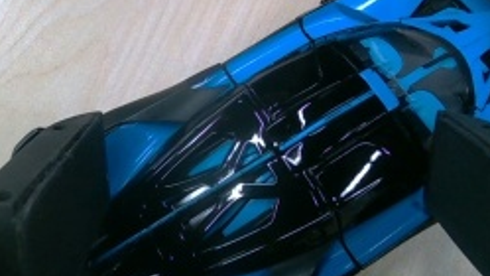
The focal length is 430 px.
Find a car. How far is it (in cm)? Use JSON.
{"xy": [268, 156], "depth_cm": 9.6}
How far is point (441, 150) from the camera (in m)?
0.084
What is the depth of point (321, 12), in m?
0.122
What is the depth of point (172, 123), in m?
0.105
